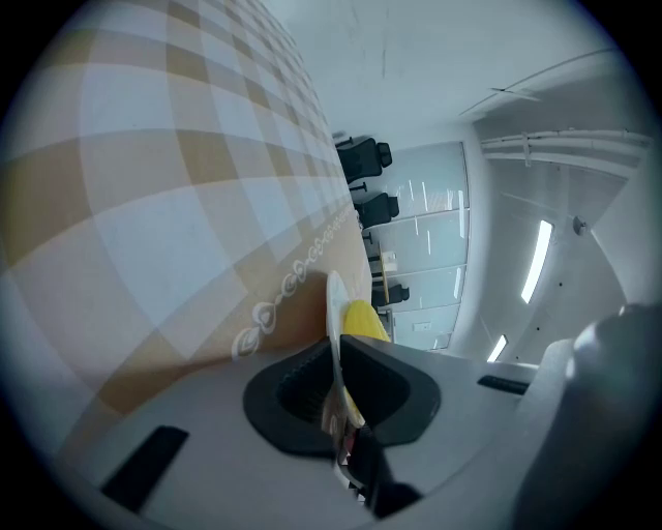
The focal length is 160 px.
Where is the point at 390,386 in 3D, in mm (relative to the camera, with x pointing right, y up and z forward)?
(28, -62, 61)

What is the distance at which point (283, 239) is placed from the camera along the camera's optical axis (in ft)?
0.399

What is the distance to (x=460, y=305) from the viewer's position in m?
2.862

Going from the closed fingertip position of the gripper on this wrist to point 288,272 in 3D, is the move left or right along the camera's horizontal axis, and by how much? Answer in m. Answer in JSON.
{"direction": "left", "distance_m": 0.042}

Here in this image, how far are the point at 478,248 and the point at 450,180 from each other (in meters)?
1.366

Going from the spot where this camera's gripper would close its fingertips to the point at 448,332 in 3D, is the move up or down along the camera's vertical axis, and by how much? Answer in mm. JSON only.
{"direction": "down", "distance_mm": 1867}

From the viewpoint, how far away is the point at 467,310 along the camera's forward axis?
9.388 feet

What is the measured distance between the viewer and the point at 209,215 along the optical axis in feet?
0.213

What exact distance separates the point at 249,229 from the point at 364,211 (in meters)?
2.367

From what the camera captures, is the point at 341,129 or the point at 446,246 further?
the point at 446,246

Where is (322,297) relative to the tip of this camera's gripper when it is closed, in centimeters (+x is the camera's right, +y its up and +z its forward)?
(-1.9, 1.2, 5.5)

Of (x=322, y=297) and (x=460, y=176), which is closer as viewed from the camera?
(x=322, y=297)

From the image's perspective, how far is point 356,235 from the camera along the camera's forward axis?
1.343 ft

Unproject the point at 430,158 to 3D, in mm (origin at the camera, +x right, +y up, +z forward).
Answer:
(1471, 1497, 1872)

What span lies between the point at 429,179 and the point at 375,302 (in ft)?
7.679

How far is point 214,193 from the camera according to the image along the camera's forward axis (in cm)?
6.8

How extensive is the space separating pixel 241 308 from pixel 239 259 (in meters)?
0.027

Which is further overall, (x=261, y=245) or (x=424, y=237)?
(x=424, y=237)

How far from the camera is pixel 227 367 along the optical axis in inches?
2.42

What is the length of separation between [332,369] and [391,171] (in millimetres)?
2601

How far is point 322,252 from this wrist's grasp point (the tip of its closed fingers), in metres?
0.102

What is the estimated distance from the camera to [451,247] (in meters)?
2.405

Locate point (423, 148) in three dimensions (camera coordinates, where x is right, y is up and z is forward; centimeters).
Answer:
(134.3, 162.7, 182.4)

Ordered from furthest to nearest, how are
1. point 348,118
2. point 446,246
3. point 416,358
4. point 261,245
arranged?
point 446,246 > point 348,118 > point 261,245 > point 416,358

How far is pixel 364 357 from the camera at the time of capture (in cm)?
7.8

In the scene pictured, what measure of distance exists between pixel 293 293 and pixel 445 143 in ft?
9.522

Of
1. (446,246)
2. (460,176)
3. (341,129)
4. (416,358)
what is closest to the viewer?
(416,358)
